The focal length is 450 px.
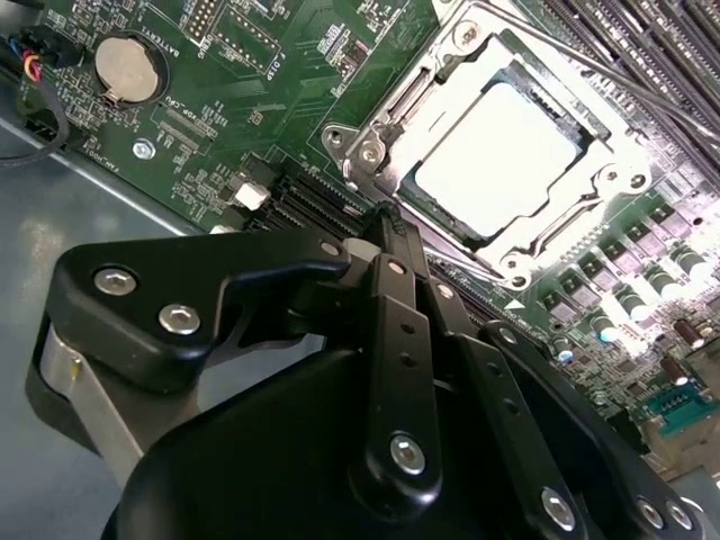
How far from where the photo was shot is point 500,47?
0.441ft

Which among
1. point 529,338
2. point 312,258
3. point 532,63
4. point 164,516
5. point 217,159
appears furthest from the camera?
point 529,338

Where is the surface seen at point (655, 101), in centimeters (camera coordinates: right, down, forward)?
(9.8, -5.4, 14.5)

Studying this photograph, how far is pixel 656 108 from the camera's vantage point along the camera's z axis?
146 millimetres

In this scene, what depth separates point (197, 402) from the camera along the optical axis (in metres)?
0.075

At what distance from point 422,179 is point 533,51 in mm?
52

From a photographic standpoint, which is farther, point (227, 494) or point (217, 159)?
point (217, 159)

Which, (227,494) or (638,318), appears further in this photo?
(638,318)

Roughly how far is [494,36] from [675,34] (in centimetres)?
5.5

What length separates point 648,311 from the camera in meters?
0.181

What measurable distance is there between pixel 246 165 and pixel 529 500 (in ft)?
0.456

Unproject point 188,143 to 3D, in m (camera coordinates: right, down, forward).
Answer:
(-0.062, -0.045, 0.161)

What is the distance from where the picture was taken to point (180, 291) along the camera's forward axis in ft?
0.262

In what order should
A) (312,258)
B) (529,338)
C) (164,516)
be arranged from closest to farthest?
(164,516) < (312,258) < (529,338)

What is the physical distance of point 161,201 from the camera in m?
0.174

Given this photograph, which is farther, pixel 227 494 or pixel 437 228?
pixel 437 228

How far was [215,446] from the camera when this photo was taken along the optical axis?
6.1 centimetres

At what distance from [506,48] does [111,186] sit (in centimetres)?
14.5

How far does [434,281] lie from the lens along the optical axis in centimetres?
13.0

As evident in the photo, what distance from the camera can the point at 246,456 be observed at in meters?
0.062

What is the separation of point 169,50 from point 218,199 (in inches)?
2.10

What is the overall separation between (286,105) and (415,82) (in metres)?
0.044

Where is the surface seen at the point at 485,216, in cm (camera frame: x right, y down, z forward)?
(4.6, -1.8, 16.2)
